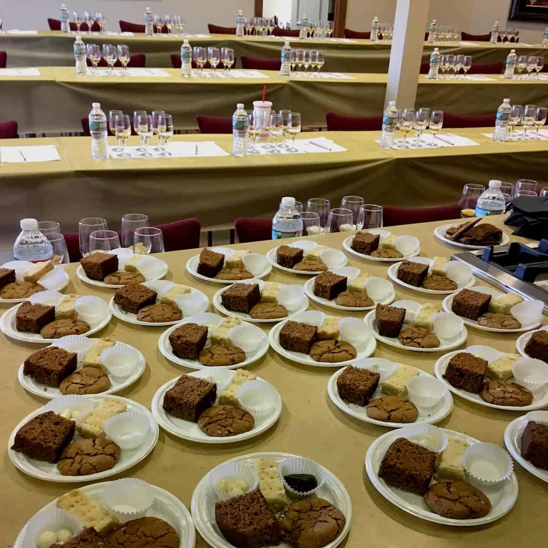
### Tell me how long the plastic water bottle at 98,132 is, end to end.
0.22 m.

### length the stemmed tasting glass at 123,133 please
0.17 m.

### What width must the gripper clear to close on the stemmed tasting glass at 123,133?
0.06 m.

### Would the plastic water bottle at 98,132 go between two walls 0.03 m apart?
No.

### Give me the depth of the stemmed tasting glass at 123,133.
3.49 m.

